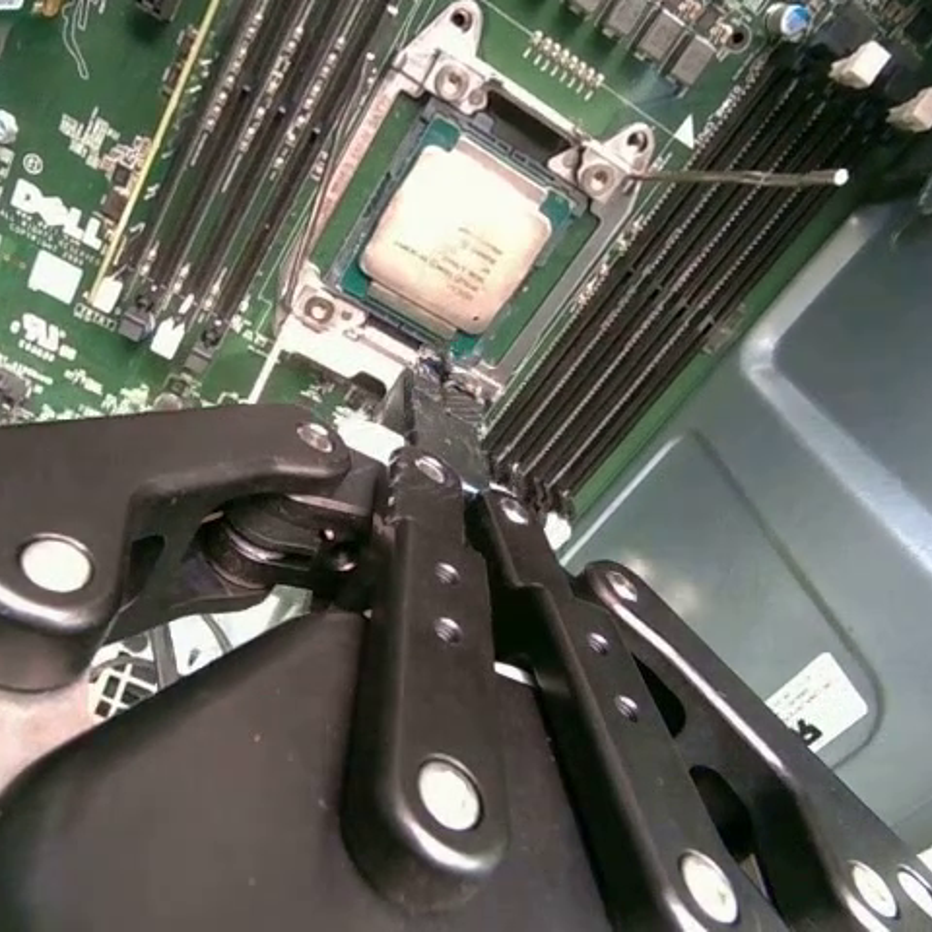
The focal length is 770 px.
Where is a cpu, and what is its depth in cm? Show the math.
Location: (453, 237)
Endpoints: (419, 305), (501, 165)
Apparent size = sqrt((501 - 419)^2 + (305 - 165)^2) = 162 px
Real size: about 4.3 cm
Depth = focal length * real size / apparent size = 770 * 4.3 / 162 = 20.4 cm
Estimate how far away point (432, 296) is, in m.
0.217
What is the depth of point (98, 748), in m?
0.060
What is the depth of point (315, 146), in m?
0.204
